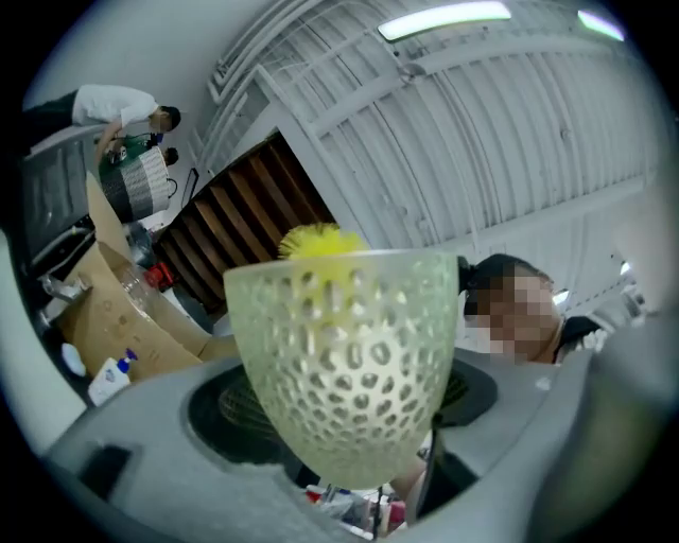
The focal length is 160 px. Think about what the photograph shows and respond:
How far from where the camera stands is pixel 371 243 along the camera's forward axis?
1.763 metres

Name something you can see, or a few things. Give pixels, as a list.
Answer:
- bristles (317, 245)
- cup (346, 362)
